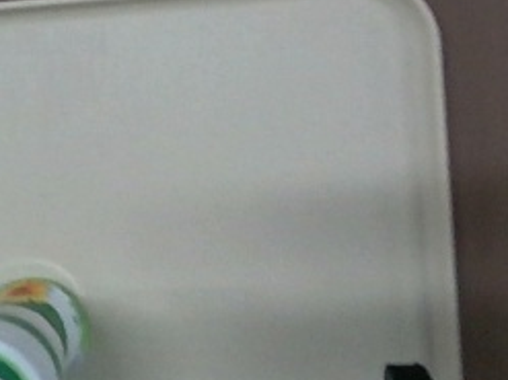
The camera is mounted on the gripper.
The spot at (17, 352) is 0.08 meters above the table.
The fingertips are 0.21 meters off the table.
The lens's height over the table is 0.36 meters.
